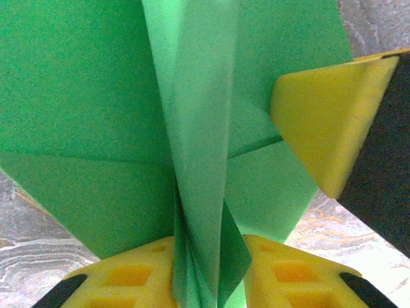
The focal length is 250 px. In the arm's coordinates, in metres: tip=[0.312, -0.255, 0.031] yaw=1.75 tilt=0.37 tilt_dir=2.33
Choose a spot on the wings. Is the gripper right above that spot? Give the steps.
Wings: pixel (84, 96)
Where the gripper would land: (211, 248)
Offset right in the image ~ -0.039 m
Offset up in the image ~ 0.056 m
Image right, in the arm's axes = (cos(yaw), sin(yaw)) = (cos(1.75), sin(1.75)) = (-0.178, 0.984)
Image up, in the arm's axes = (-sin(yaw), cos(yaw)) = (-0.984, -0.178)
Move = offset right * image right + offset up * image up = -0.039 * (-0.178, 0.984) + 0.056 * (-0.984, -0.178) = (-0.048, -0.048) m
Target = tip + move = (0.312, -0.255) + (-0.048, -0.048) = (0.264, -0.303) m
Distance to move = sqrt((-0.048)**2 + (-0.048)**2) = 0.068 m
Lined up (within 0.02 m)? 0.068 >= 0.02, so no
